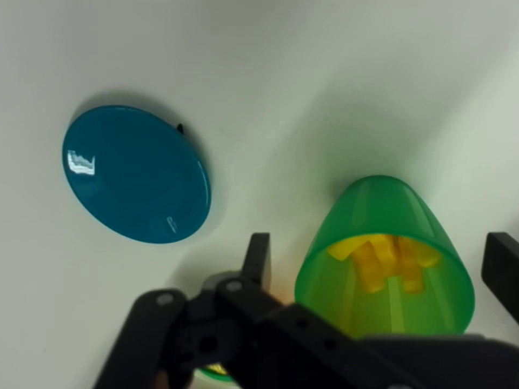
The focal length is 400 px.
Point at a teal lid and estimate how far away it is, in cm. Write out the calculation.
Position in the image: (137, 174)
Endpoints: (64, 135), (208, 213)
Size in the image = √((208 − 64)² + (213 − 135)²) = 164 px
True size ≈ 9.7 cm
Depth = focal length × true size / size in the image = 400 × 9.7 / 164 = 23.7 cm
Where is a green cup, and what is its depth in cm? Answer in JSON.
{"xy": [378, 205], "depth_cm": 18.5}
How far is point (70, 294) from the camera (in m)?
0.325
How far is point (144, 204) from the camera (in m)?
0.259
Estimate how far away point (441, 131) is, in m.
0.212
